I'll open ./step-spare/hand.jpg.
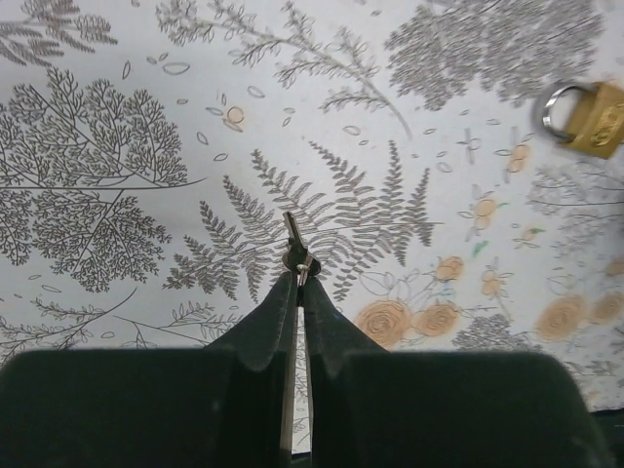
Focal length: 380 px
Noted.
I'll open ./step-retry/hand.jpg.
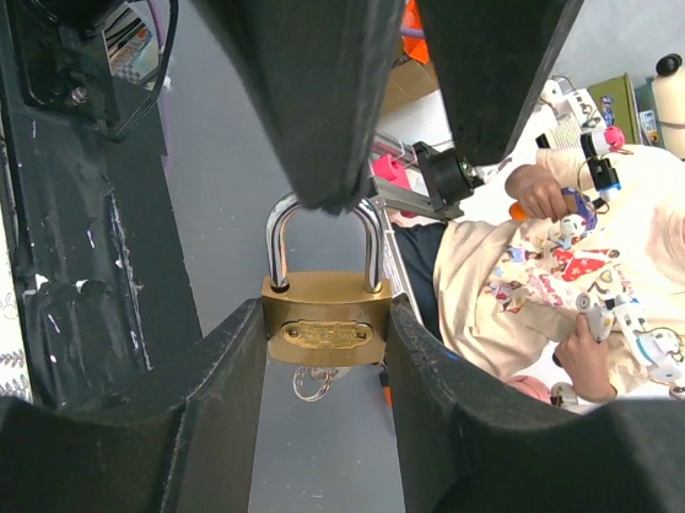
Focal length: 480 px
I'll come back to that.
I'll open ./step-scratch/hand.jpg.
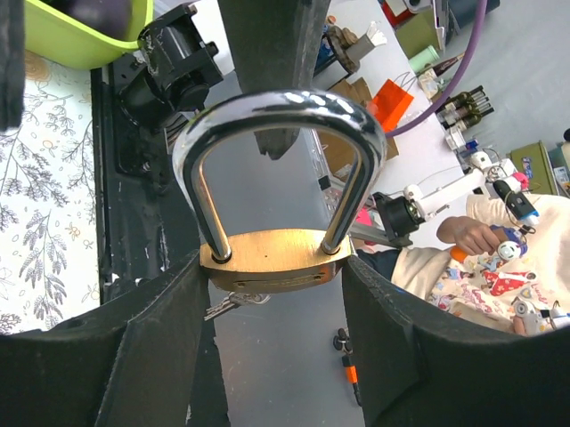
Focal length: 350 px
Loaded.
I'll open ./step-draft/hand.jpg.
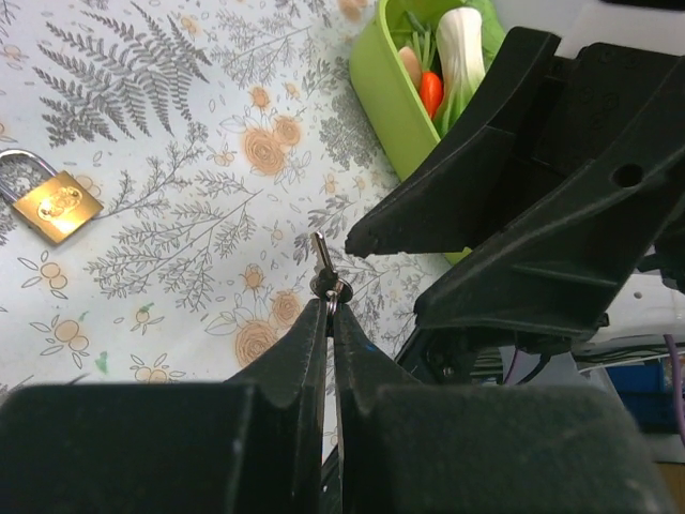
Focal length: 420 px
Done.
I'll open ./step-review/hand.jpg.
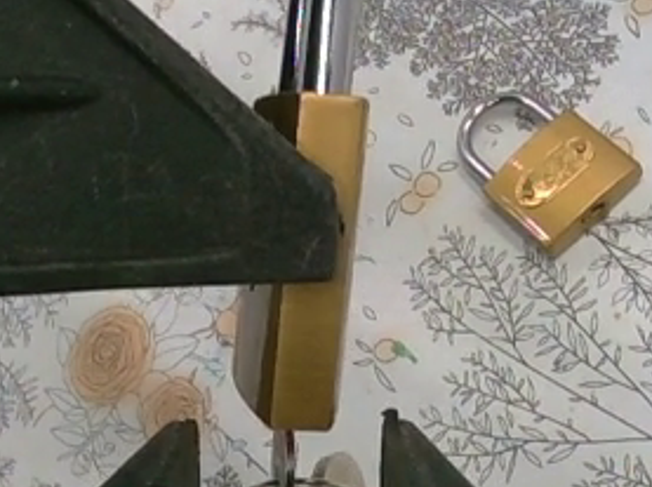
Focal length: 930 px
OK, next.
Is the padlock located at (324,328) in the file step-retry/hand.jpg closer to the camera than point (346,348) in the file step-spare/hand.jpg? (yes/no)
no
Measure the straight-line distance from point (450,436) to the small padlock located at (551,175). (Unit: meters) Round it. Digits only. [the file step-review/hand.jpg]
0.08
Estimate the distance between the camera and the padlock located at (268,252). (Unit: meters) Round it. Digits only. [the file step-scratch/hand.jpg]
0.13
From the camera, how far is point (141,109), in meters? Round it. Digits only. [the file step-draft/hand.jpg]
0.31
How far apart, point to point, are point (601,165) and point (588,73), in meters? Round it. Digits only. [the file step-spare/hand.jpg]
0.06
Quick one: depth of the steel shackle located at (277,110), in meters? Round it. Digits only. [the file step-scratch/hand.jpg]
0.07
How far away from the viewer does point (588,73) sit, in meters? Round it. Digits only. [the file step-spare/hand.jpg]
0.21
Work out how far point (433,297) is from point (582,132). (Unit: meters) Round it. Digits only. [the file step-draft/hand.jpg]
0.10
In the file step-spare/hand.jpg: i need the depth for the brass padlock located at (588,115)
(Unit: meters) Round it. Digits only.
0.21
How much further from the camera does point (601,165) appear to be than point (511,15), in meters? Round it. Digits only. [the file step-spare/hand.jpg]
0.05
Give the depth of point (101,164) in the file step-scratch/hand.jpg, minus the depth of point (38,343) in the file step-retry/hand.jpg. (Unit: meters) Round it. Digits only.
0.11
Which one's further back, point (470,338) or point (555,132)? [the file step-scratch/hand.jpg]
point (555,132)
